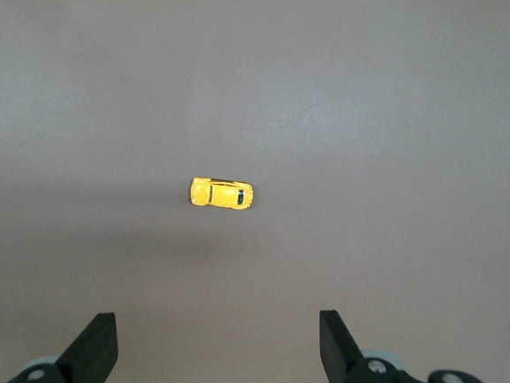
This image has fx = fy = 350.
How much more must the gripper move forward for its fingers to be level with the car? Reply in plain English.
The axial distance from the jaws to the car is 0.399 m.
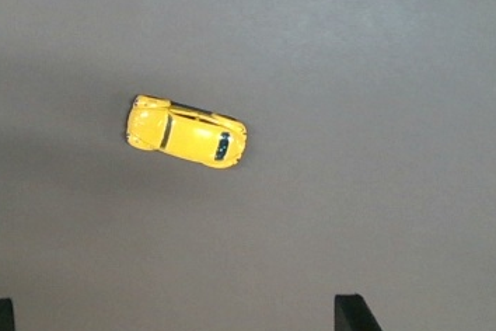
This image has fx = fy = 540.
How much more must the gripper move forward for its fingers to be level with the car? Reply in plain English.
The axial distance from the jaws to the car is 0.294 m.
